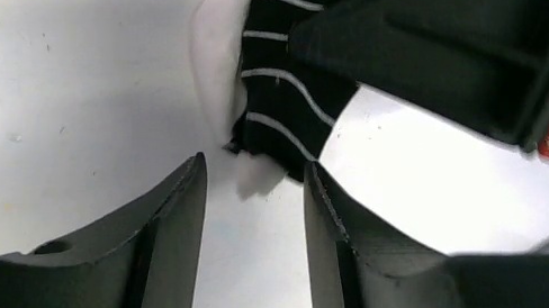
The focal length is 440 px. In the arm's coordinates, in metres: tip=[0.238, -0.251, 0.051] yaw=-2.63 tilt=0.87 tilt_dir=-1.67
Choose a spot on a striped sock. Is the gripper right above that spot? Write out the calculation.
Striped sock: pixel (295, 99)
Going straight down, the gripper lands at: (202, 141)
Offset right in the picture ≈ 0.022 m
Offset up in the picture ≈ 0.021 m
Picture right, in the arm's axes = (cos(yaw), sin(yaw)) = (cos(-2.63), sin(-2.63)) = (-0.872, -0.490)
Picture up, in the arm's axes = (-sin(yaw), cos(yaw)) = (0.490, -0.872)
Move = offset right * picture right + offset up * picture up = 0.022 * (-0.872, -0.490) + 0.021 * (0.490, -0.872) = (-0.009, -0.029) m
Goal = tip + move = (0.238, -0.251) + (-0.009, -0.029) = (0.229, -0.280) m
Distance to move = sqrt((-0.009)^2 + (-0.029)^2) = 0.030 m
Lined up (within 0.02 m)? 0.030 >= 0.02, so no
